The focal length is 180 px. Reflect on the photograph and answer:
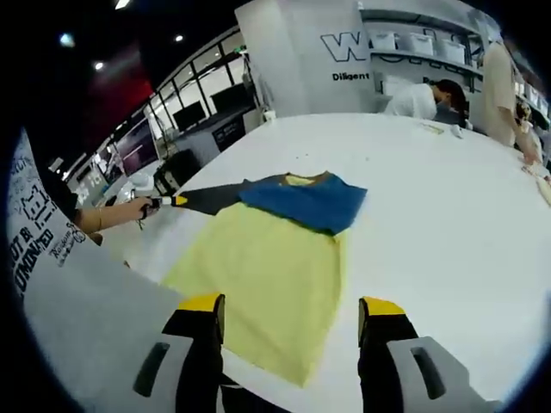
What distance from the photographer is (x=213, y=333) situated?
6.5cm
